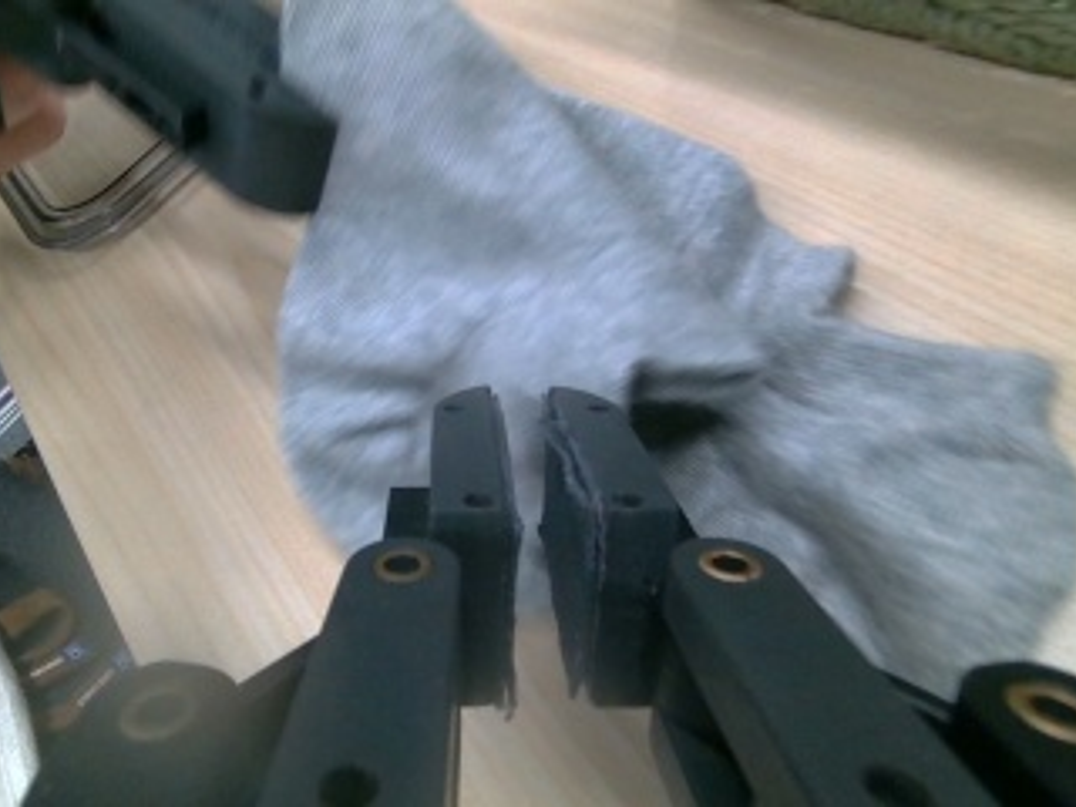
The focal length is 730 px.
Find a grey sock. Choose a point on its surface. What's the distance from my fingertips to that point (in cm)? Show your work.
Where the fingertips would meet: at (513, 443), depth ≈ 11.2 cm
Grey sock: at (543, 247), depth ≈ 11.9 cm
Ahead = object depth − fingertip depth = 11.9 − 11.2 = 0.7 cm
Right of the fingertips ≈ 0.5 cm
Down from the fingertips ≈ -3.2 cm
Total distance = √(ahead² + right² + down²) = √(0.7² + 0.5² + (-3.2)²) = 3.3 cm
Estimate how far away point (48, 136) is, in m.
0.182
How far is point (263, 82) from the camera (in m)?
0.106
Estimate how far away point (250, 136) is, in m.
0.107
